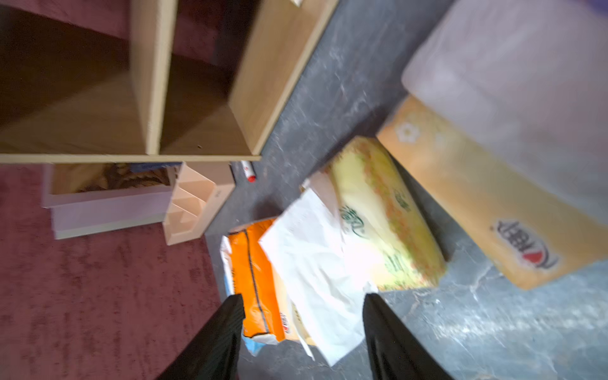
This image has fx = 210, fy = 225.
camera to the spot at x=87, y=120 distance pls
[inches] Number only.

10.2

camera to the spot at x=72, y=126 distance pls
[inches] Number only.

9.7

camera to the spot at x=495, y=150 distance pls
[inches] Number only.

4.2

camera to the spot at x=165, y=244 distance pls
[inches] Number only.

25.6

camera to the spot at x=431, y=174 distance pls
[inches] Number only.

5.6

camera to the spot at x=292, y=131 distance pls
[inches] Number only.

12.7

